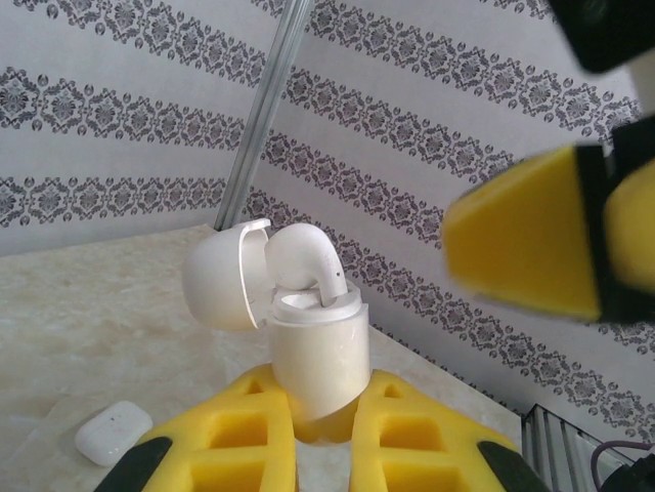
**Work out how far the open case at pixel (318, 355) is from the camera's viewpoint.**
~7.6 centimetres

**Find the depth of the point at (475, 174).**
~70.4 centimetres

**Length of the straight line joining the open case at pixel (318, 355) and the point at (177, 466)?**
~3.0 centimetres

